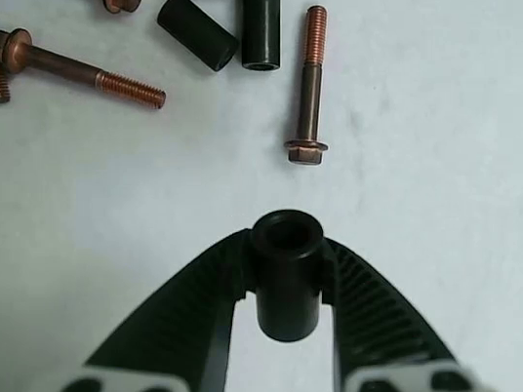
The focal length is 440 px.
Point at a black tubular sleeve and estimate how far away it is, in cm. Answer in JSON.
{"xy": [288, 279], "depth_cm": 11.6}
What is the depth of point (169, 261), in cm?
20.9
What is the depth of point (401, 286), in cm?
21.7
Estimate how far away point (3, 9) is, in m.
0.202
